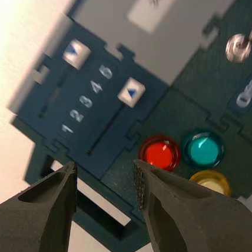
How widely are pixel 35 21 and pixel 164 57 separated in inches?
7.36

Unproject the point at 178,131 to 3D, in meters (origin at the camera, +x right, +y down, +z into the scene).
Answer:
(0.041, 0.004, 0.214)

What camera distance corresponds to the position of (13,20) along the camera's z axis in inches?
12.07

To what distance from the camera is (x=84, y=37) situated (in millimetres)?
214

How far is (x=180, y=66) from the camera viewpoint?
20.9cm

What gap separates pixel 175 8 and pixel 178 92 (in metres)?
0.07

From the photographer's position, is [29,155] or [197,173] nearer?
[197,173]

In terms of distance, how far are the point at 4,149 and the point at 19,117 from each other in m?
0.12

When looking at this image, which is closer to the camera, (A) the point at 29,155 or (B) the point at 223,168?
(B) the point at 223,168

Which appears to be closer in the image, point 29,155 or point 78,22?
point 78,22

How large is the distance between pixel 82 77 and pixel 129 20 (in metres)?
0.06

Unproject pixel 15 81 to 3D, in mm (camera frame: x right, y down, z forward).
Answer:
(-142, -58, 313)

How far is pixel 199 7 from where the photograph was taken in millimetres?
205

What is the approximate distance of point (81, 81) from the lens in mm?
217

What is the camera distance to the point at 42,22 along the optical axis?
0.30 meters

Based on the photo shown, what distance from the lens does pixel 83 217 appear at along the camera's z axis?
8.97 inches

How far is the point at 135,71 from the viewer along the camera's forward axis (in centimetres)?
21.3
